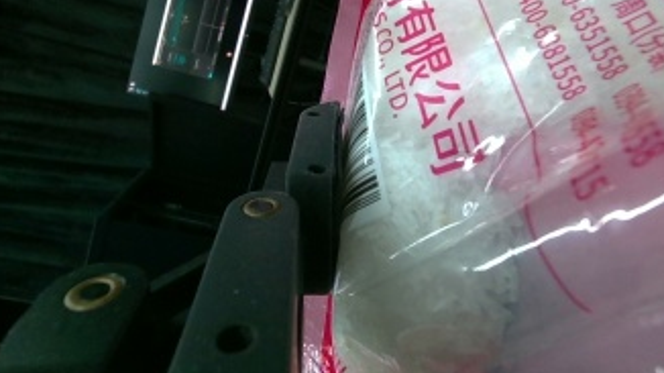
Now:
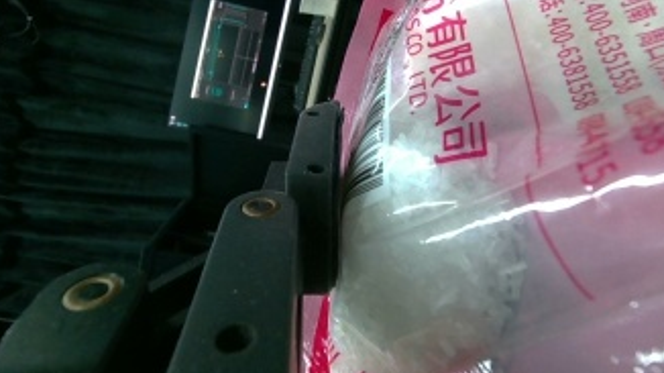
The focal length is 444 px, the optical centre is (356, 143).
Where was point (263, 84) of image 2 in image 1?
[229, 54]
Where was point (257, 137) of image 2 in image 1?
[221, 108]
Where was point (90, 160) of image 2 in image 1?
[43, 125]
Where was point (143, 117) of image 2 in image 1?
[102, 82]
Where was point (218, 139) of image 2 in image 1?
[180, 109]
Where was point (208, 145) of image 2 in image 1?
[169, 115]
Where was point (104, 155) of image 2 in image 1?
[59, 121]
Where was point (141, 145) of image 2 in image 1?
[99, 112]
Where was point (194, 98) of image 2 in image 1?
[155, 65]
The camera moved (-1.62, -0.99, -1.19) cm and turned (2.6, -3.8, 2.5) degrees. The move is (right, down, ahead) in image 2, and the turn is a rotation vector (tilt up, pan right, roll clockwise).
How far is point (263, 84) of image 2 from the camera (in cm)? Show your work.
Same point in image 1: (229, 54)
Lens distortion: small
Corrected for the turn = (229, 54) rotated by (-2.6, 3.8, -2.5) degrees = (258, 81)
Parallax in x = 258 − 263 = -5 px, too small to triangulate
Estimated depth ≈ 158.0 cm
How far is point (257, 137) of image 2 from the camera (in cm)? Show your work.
Same point in image 1: (221, 108)
Lens distortion: small
Corrected for the turn = (221, 108) rotated by (-2.6, 3.8, -2.5) degrees = (252, 134)
Parallax in x = 252 − 257 = -5 px, too small to triangulate
Estimated depth ≈ 160.8 cm
